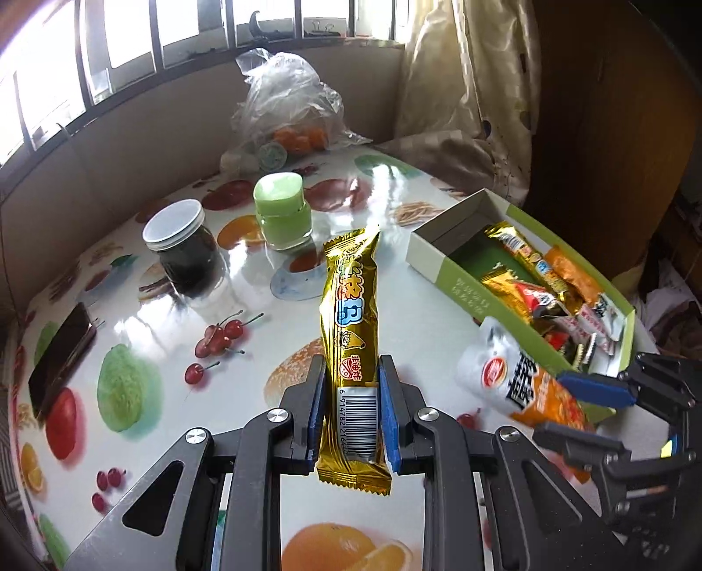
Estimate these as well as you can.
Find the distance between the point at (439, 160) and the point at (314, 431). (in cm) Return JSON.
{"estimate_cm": 61.7}
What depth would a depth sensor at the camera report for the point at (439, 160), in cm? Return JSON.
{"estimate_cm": 53.6}
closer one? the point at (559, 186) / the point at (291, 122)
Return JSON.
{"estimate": "point at (291, 122)"}
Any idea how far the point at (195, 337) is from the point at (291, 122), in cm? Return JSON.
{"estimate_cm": 32.2}
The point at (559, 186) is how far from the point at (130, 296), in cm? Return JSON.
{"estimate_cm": 108.9}
